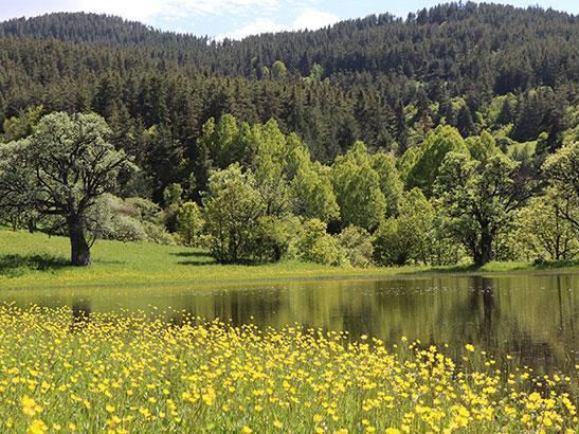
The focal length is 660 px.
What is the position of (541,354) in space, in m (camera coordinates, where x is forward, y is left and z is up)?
(17.86, -6.94, -3.78)

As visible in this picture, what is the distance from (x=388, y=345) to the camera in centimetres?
2001

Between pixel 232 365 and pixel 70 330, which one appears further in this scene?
pixel 70 330

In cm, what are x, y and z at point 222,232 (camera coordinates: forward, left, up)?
(7554, 758, -175)

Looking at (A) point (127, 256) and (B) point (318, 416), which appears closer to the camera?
(B) point (318, 416)

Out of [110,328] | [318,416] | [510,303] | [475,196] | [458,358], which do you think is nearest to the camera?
[318,416]

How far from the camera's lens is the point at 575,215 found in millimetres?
69189

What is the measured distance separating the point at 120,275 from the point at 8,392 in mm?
47493

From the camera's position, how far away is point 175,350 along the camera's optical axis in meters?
16.9

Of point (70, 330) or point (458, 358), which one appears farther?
point (70, 330)

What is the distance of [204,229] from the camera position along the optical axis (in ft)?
257

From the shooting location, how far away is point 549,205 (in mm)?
75027

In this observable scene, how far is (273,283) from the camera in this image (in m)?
54.5

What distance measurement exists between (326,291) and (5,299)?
1989 cm

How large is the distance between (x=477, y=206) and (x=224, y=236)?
28.7 meters

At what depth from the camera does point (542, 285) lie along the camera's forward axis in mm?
41744

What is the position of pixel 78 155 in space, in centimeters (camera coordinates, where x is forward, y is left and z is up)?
(6194, 1948, 573)

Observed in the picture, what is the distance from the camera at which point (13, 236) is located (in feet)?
248

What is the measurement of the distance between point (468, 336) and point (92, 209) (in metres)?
48.2

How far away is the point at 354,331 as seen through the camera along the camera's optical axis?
23.4 m

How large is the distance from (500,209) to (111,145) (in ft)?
127

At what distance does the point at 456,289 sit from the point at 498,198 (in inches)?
1099

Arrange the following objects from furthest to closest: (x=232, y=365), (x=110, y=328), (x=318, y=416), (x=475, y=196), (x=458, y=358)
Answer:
(x=475, y=196), (x=110, y=328), (x=458, y=358), (x=232, y=365), (x=318, y=416)
